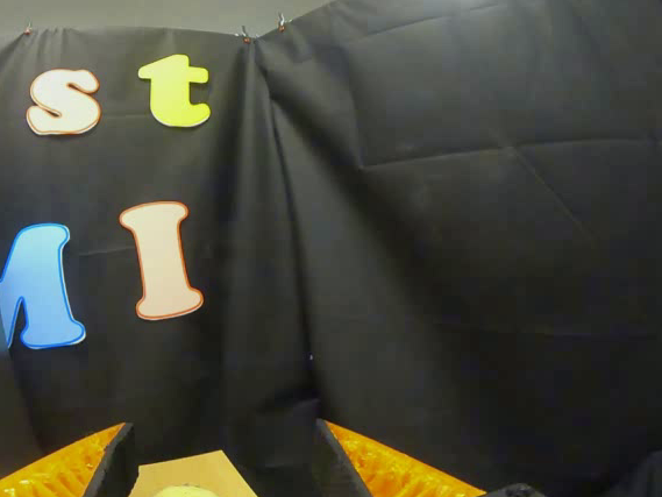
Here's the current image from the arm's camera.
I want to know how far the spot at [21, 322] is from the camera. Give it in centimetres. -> 56 centimetres
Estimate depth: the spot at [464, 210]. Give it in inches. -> 27 inches
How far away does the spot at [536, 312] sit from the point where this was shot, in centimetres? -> 60 centimetres
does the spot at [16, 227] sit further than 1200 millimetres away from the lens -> no
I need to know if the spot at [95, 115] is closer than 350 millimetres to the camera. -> no
